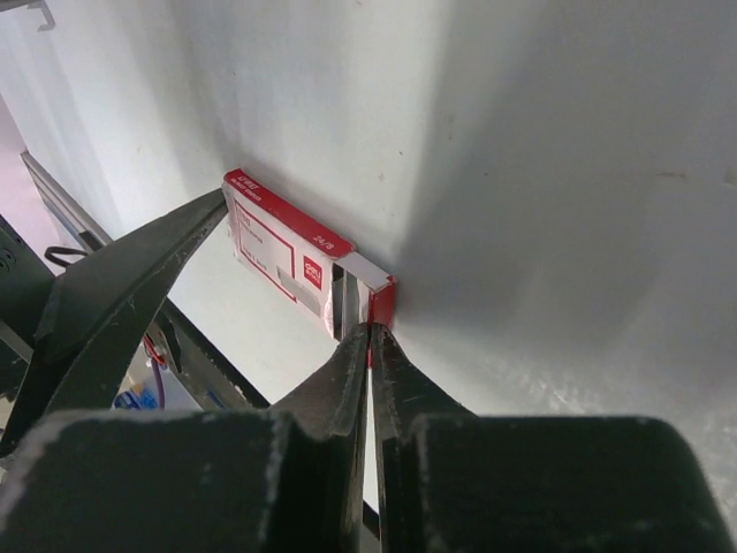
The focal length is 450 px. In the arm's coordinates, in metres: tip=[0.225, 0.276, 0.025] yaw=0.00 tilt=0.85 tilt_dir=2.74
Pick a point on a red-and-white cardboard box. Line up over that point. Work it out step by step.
Red-and-white cardboard box: pixel (316, 267)
Where the gripper would land: (385, 320)
Gap right in the image ≈ -0.019 m
Gap up in the image ≈ 0.018 m
Image right, in the arm's axes = (cos(yaw), sin(yaw)) = (cos(0.00), sin(0.00)) = (1.000, 0.000)
Image up, in the arm's axes = (-sin(yaw), cos(yaw)) = (0.000, 1.000)
Move = gap right × image right + gap up × image up = -0.019 × (1.000, 0.000) + 0.018 × (0.000, 1.000) = (-0.019, 0.018) m
Target = tip + move = (0.225, 0.276) + (-0.019, 0.018) = (0.206, 0.294) m
Distance to move = √((-0.019)² + 0.018²) = 0.026 m
Lined up to begin with (within 0.02 m)? 0.026 ≥ 0.02, so no
